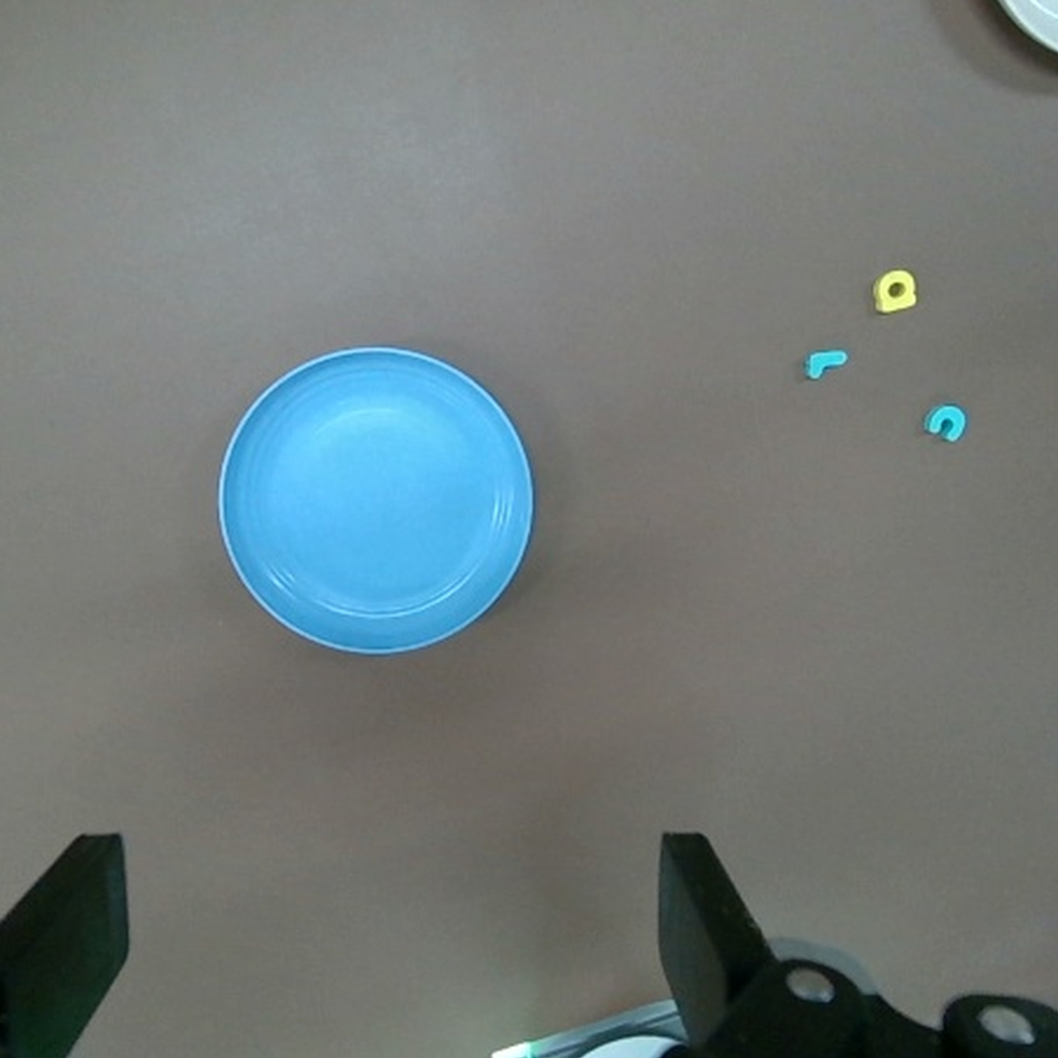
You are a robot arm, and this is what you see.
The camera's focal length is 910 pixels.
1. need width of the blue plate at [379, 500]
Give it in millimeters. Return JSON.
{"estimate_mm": 199}
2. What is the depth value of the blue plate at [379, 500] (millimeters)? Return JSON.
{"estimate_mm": 591}
